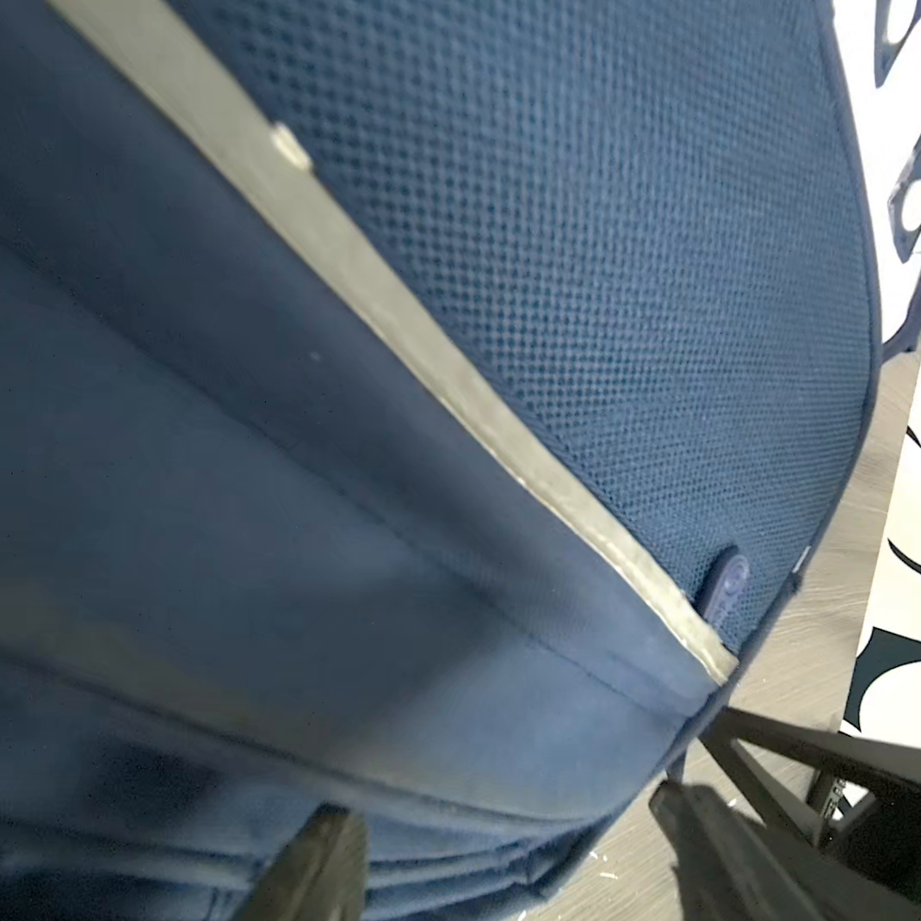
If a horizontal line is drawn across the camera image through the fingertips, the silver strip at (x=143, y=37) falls above it.
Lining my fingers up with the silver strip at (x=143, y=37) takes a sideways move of 3.4 cm to the left.
